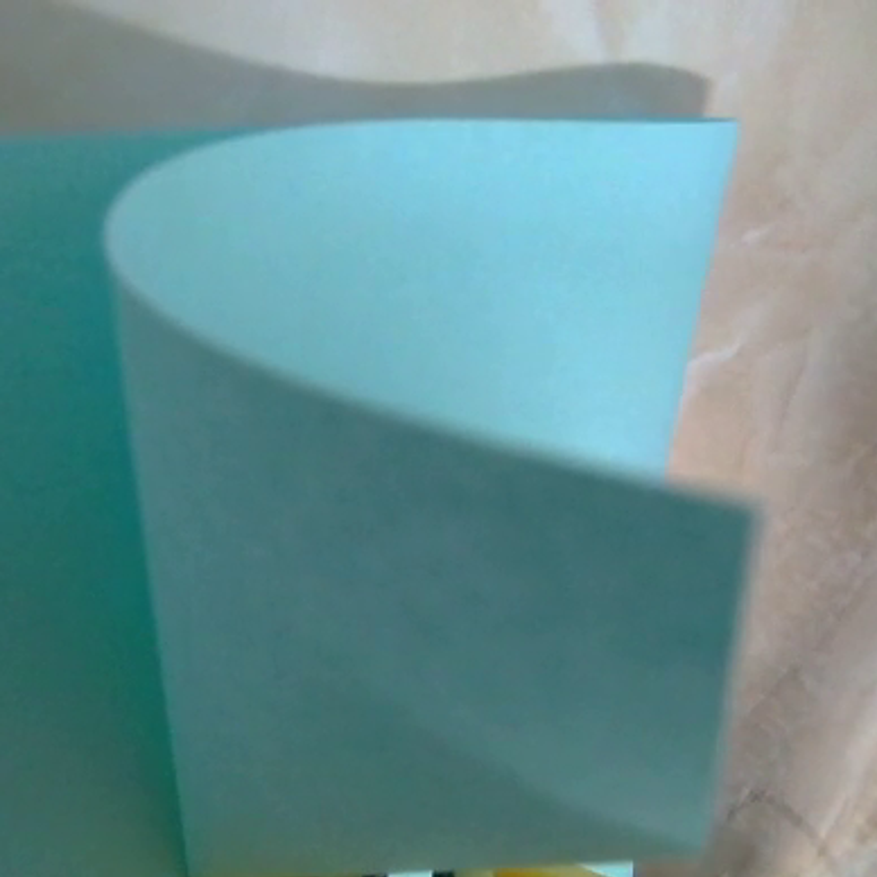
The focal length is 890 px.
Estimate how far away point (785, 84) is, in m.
0.087
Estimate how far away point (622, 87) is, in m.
0.073
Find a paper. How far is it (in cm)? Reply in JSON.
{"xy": [444, 615], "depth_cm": 6.2}
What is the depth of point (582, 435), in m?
0.083
